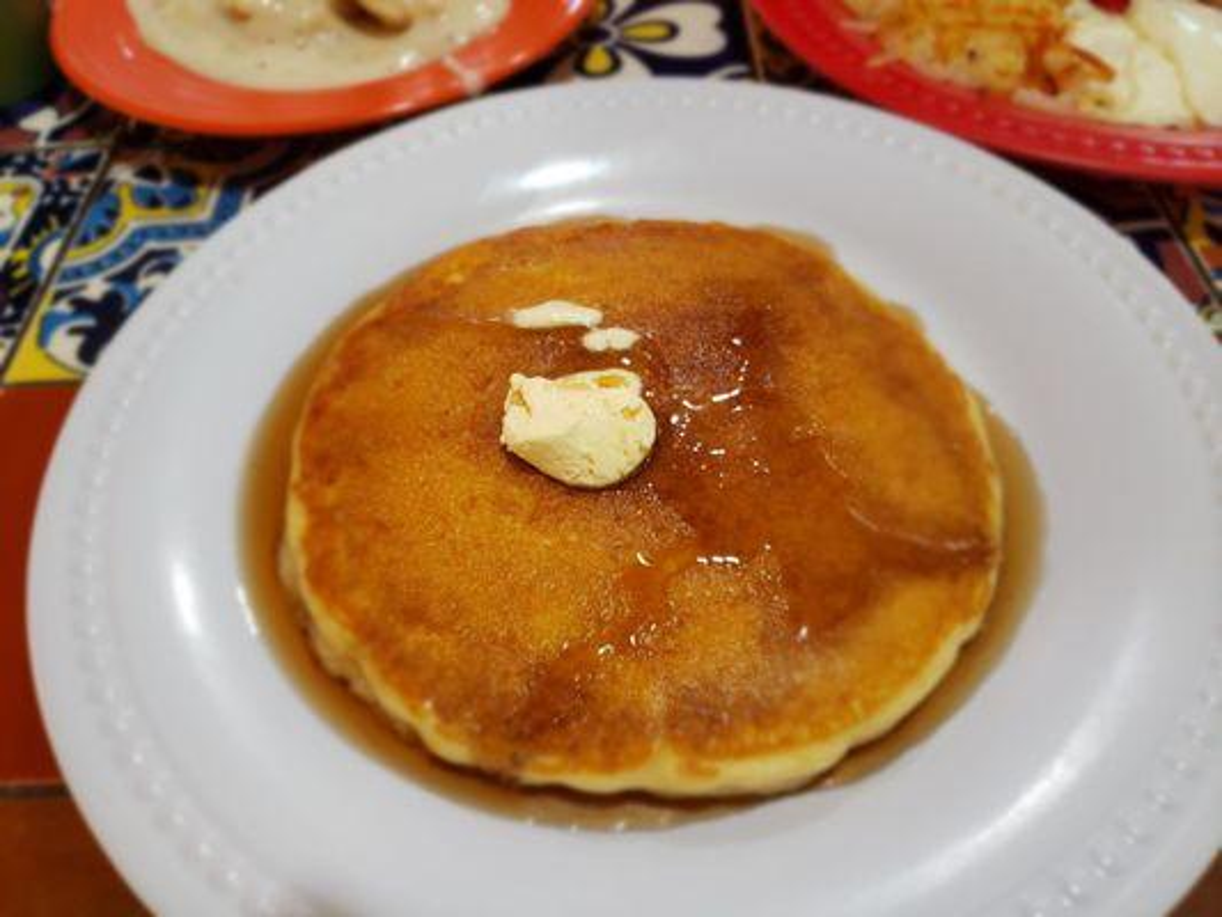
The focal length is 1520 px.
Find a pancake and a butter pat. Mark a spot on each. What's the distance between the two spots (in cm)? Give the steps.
Pancake: at (661, 565), depth ~ 34.3 cm
Butter pat: at (578, 425), depth ~ 34.7 cm
Difference in the image plane ~ 3.7 cm
Depth difference = 34.7 - 34.3 = 0.4 cm
Total distance = sqrt(difference in the image plane**2 + depth difference**2) = sqrt(3.7**2 + 0.4**2) = 3.7 cm
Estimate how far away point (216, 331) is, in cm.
39.5
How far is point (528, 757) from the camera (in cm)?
32.7
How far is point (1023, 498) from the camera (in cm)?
37.8
